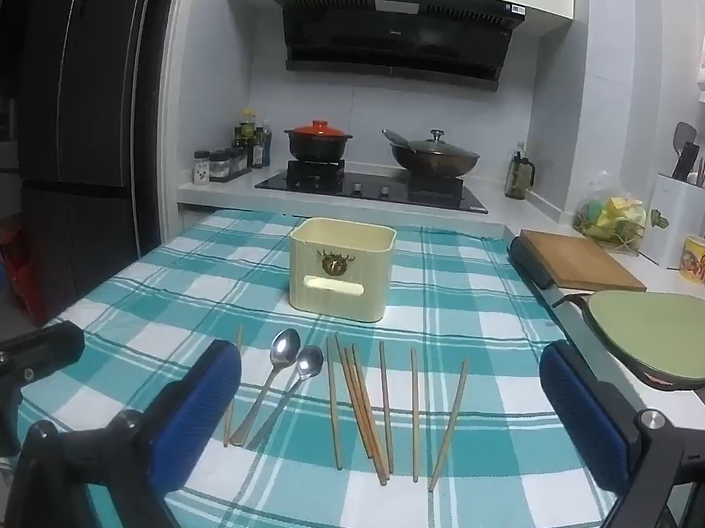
distance from camera to the cream utensil holder near <340, 261>, in mm? Roughly is fine. Just the number. 538
Teleop here, how wide is the cream utensil holder near <340, 261> so I can set the jaws, in mm? Roughly is fine. Just the number. 159
In this picture, how far from the camera is the spoon near <284, 346>, in mm? Roughly is fine. Just the number. 450
What is the direct line distance between the cream utensil holder near <340, 261> and the spoon near <284, 346>, in mm? Roughly is fine. Just the number. 154
